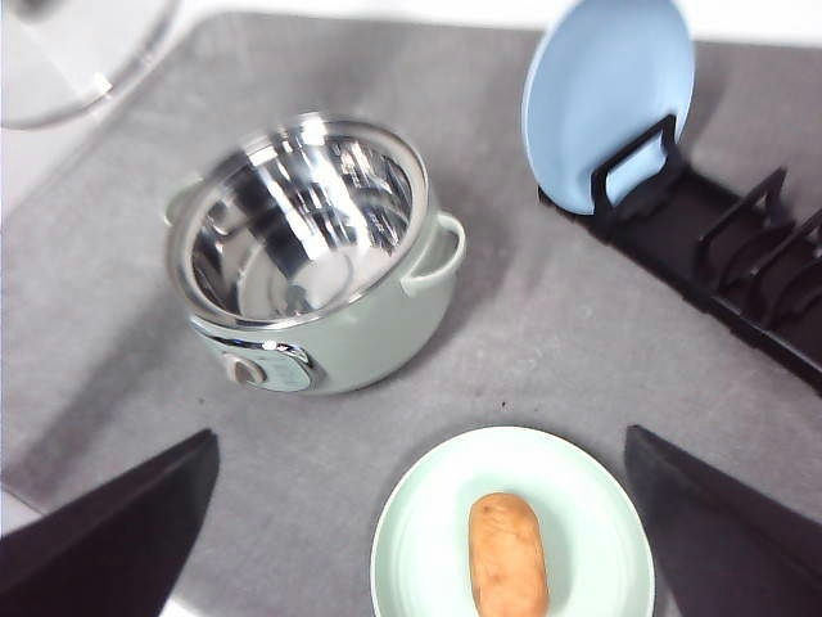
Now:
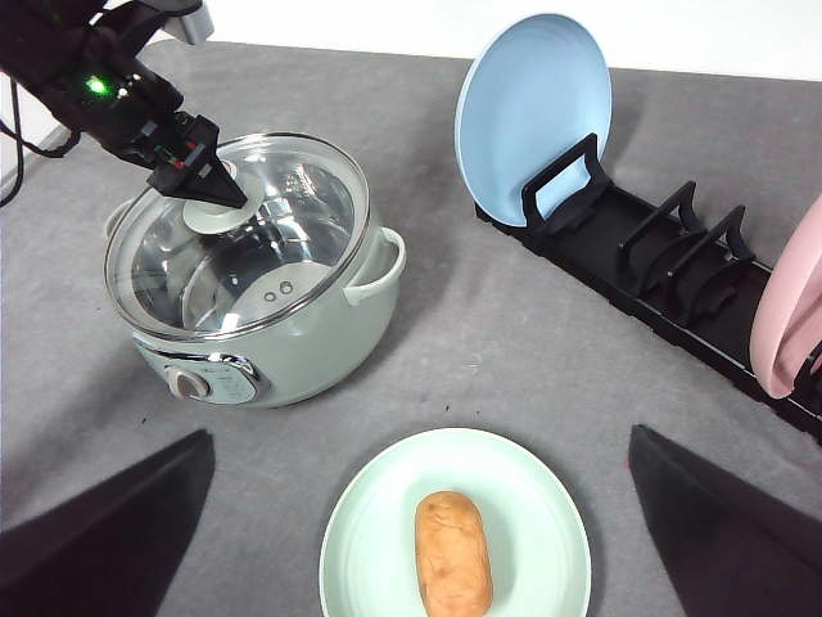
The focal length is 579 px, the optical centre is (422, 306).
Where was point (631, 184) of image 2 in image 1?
[710, 167]
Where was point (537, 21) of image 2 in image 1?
out of view
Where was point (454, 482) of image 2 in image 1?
[509, 484]
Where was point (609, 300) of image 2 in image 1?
[682, 295]
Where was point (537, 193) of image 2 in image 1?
[607, 178]
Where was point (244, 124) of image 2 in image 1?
[301, 99]
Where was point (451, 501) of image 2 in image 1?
[507, 505]
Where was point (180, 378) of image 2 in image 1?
[237, 365]
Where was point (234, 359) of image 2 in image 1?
[289, 348]
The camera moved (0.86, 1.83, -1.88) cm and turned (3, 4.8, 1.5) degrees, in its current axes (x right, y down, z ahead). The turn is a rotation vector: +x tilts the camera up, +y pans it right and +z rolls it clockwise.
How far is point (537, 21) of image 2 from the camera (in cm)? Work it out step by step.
Same point in image 1: out of view, so can't triangulate
Depth by eye ≈ 53.3 cm
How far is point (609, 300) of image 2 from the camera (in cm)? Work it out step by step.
Same point in image 1: (682, 295)
Lens distortion: small
Without the rotation = (682, 295) rotated by (-3, -4.8, -1.5) degrees = (626, 319)
Parallax in y = 319 - 300 = 19 px
Pixels from centre = 319 - 306 = 13 px
Depth = (focal length × move down - pixels from centre × move ahead) / parallax = (579 × 1.83 - 13 × (-1.88)) / 19 = (1059.57 - (-24.44)) / 19 = 1084.01 / 19 = 57.1 cm
